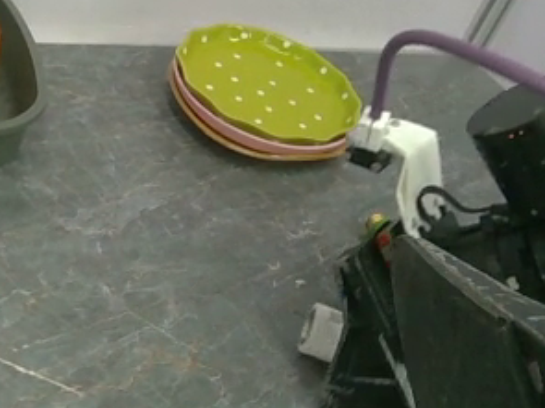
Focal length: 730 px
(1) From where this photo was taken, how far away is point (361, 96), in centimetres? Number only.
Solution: 87.0
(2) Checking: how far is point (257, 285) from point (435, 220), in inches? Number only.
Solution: 6.9
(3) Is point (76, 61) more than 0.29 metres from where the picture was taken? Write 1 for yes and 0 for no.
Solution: 1
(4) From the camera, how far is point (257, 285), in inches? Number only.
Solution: 22.6
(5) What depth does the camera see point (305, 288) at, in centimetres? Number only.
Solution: 59.0
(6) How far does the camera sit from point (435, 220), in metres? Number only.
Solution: 0.449
